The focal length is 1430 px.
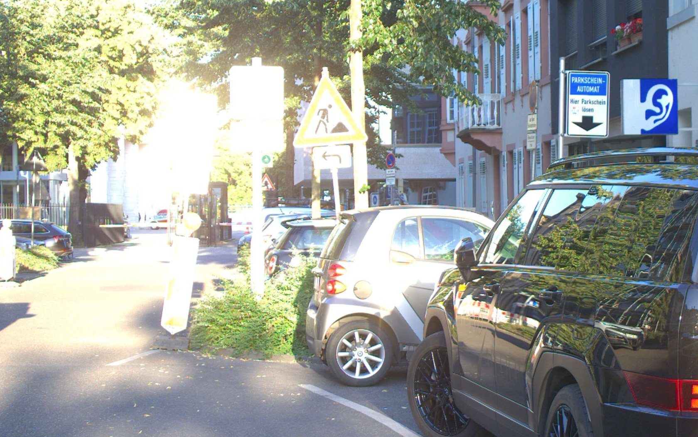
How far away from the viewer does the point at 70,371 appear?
1362 centimetres

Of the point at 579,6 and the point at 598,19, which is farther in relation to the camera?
the point at 579,6

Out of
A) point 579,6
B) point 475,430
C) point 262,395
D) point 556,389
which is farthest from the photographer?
point 579,6

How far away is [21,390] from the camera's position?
39.2 ft

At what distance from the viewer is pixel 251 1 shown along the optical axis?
25.1 metres

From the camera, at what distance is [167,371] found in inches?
537

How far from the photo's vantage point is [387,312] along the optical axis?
12.2 meters

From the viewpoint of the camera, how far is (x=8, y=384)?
40.8 feet

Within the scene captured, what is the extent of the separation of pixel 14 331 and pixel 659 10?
37.5 feet

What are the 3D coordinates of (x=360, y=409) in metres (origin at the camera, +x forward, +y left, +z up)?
(10.67, -0.08, -1.42)

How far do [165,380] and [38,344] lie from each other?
14.3ft

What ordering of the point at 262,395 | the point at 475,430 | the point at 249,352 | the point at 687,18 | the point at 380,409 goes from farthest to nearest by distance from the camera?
1. the point at 687,18
2. the point at 249,352
3. the point at 262,395
4. the point at 380,409
5. the point at 475,430

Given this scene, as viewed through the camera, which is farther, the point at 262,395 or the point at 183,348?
the point at 183,348

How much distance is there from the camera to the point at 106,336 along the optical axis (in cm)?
1783

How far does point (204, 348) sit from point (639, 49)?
452 inches

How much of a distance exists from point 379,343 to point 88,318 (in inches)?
390

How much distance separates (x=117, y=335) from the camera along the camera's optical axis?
1806 cm

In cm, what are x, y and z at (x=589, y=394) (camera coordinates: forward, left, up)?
(603, -102, -74)

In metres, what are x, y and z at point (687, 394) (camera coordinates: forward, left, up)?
(5.22, -1.24, -0.64)

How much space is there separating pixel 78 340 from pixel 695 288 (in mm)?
12826

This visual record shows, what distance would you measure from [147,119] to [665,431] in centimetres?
6813

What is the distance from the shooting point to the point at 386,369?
12.2 metres

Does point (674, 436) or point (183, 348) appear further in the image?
point (183, 348)
